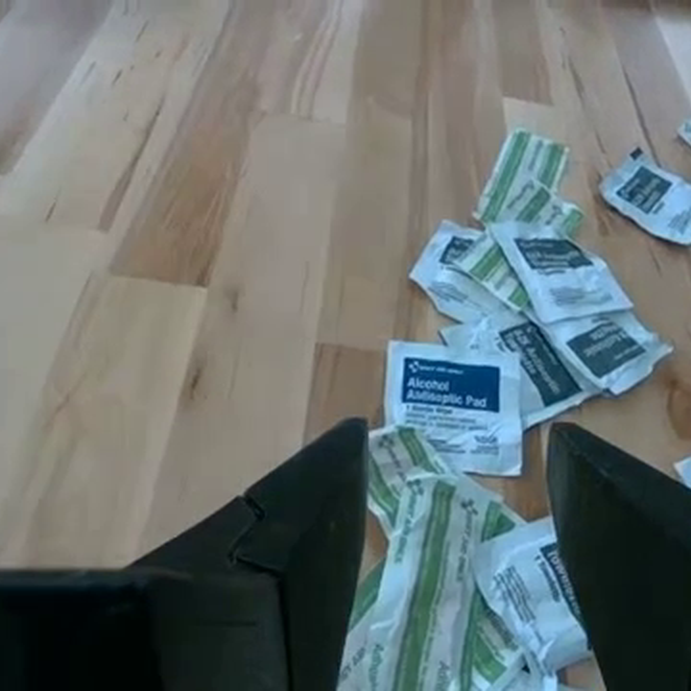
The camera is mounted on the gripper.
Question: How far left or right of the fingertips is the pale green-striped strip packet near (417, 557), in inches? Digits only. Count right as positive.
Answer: -0.3

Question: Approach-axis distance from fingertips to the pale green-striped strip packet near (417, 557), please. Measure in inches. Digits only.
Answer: 2.4

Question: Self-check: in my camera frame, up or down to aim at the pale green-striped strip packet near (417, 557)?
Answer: down

